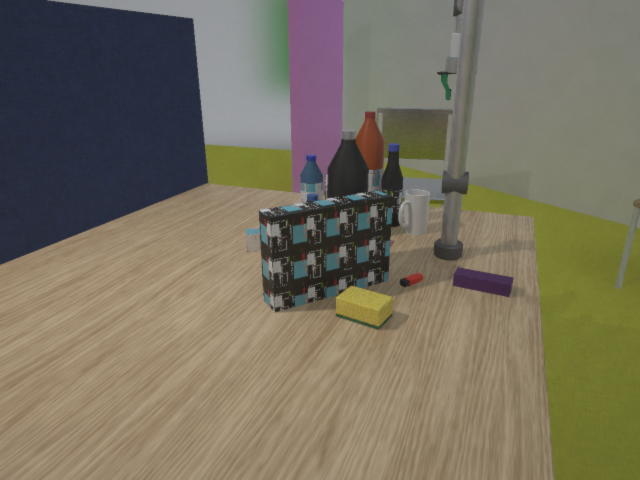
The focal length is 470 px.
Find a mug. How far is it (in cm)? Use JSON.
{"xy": [415, 212], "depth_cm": 125.6}
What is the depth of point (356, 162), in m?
0.963
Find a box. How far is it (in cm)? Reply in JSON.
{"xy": [324, 247], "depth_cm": 90.0}
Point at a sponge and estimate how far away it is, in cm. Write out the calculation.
Location: (364, 307)
Opposite edges: (336, 299), (391, 315)
Apparent size = √((391 − 336)² + (315 − 299)²) = 57 px
Actual size ≈ 10.3 cm
Distance = focal length × actual size / apparent size = 470 × 10.3 / 57 = 84.9 cm
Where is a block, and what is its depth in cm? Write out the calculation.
Location: (483, 281)
Opposite edges: (454, 276), (511, 287)
Apparent size = √((511 − 454)² + (287 − 276)²) = 58 px
Actual size ≈ 11.2 cm
Distance = focal length × actual size / apparent size = 470 × 11.2 / 58 = 90.8 cm
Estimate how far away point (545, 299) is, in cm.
228.7
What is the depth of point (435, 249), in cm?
113.0
